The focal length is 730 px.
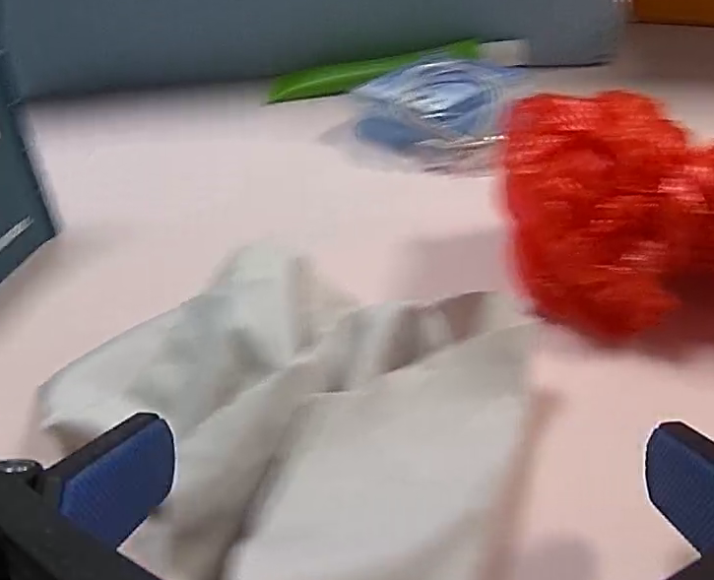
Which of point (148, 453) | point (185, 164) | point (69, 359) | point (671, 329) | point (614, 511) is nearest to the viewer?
point (148, 453)

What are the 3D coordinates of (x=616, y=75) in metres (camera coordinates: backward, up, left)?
(-0.394, 0.124, -0.150)

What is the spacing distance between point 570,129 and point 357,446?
0.117 meters

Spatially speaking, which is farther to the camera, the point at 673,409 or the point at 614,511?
the point at 673,409

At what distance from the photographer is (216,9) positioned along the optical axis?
1.473 feet

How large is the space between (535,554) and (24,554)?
12.1cm

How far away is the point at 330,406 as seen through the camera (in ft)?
0.552

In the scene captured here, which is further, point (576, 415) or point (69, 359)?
point (69, 359)

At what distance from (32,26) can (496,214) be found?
16.09 inches

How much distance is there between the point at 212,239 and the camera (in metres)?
0.304

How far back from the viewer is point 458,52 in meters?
0.407

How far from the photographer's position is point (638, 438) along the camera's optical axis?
0.589 feet

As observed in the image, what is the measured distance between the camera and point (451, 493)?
0.494ft

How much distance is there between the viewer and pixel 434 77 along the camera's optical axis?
348 mm

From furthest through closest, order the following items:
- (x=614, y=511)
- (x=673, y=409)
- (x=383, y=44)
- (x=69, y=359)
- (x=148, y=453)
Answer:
(x=383, y=44)
(x=69, y=359)
(x=673, y=409)
(x=614, y=511)
(x=148, y=453)

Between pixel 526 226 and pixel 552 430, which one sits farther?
pixel 526 226

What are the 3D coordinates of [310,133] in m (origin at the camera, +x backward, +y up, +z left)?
(-0.381, 0.083, 0.025)

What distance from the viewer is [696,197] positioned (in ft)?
0.630

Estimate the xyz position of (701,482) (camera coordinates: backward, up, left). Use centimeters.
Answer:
(-10.1, -3.0, -5.2)

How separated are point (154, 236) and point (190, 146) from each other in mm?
98

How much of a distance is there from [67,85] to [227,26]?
156 millimetres

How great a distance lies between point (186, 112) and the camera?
1.448ft
